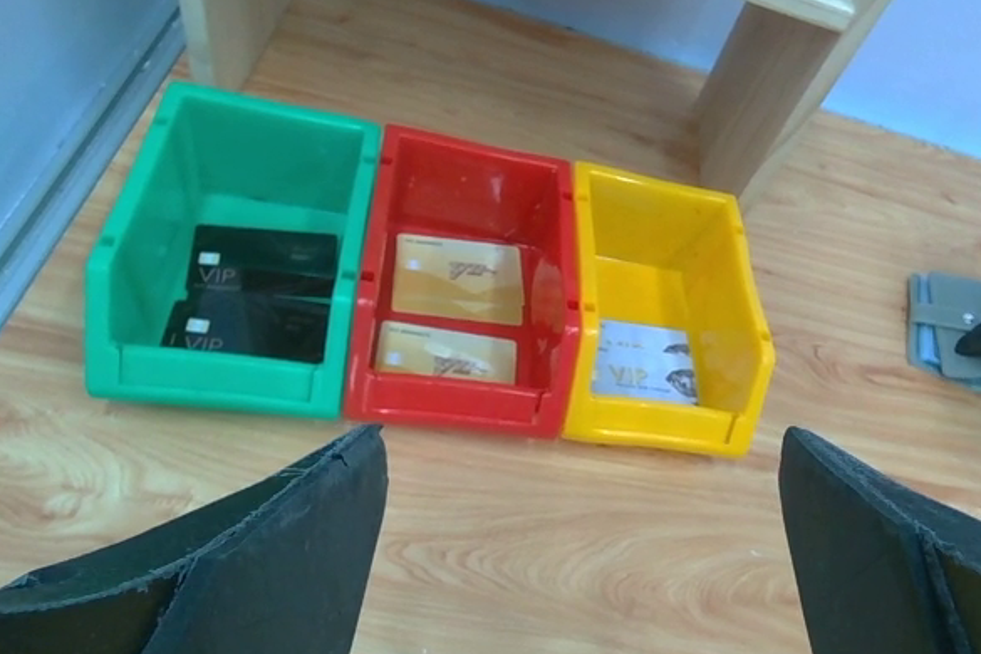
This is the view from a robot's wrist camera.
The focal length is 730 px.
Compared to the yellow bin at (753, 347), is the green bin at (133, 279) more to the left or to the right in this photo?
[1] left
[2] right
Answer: [1]
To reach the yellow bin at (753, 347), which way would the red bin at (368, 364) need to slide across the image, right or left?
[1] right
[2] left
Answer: [1]
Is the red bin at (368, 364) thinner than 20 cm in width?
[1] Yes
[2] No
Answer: [1]
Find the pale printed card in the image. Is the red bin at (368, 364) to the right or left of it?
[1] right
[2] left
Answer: [2]
